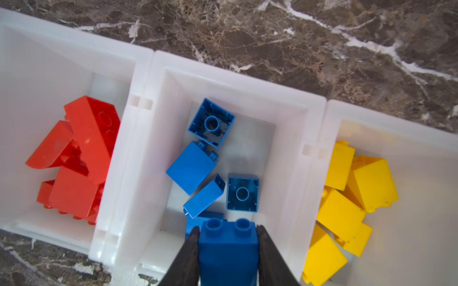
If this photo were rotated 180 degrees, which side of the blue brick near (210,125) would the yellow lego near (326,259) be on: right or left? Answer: Left.
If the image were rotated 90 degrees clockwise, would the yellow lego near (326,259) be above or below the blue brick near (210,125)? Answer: Below.
